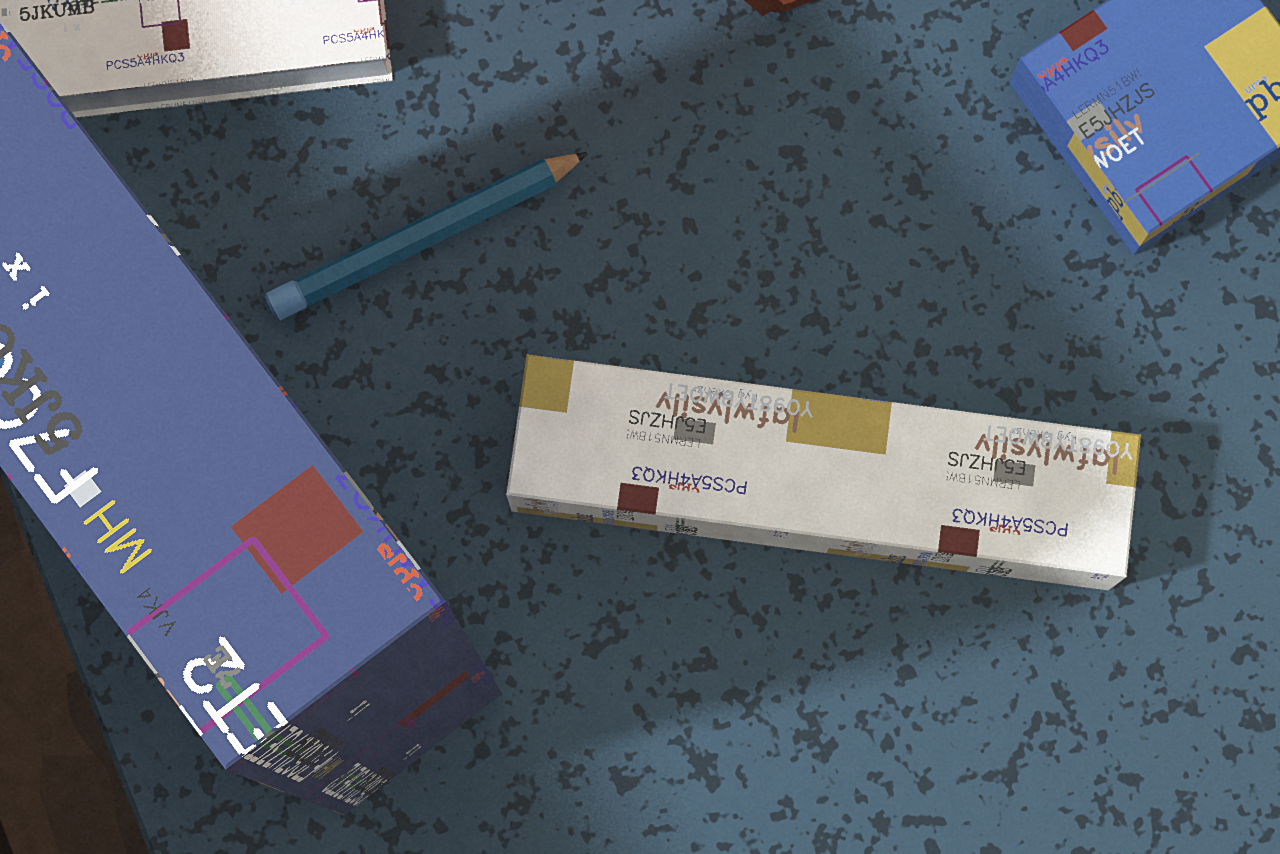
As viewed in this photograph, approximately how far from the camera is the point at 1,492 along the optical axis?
1.687 m

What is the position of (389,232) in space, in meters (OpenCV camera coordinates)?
(-0.082, -0.064, 0.913)

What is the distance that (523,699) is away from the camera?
2.907ft

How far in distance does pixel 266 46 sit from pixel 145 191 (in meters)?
0.064

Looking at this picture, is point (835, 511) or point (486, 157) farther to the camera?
point (486, 157)

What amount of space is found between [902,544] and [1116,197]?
0.134 meters

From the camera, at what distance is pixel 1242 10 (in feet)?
2.939

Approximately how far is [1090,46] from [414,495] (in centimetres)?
26.0

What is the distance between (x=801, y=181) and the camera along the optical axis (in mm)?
916

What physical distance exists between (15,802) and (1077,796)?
3.058ft

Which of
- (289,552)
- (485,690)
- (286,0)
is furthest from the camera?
(286,0)

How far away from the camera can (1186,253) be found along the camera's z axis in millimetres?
911

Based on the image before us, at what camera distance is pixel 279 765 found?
2.245 feet

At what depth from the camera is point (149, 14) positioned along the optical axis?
2.955 feet

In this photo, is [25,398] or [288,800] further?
[288,800]

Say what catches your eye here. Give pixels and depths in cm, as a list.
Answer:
- pencil (419, 235): 90.4 cm

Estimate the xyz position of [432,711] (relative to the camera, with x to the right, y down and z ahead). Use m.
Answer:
(-0.060, 0.082, 0.801)

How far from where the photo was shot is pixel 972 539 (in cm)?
85.9
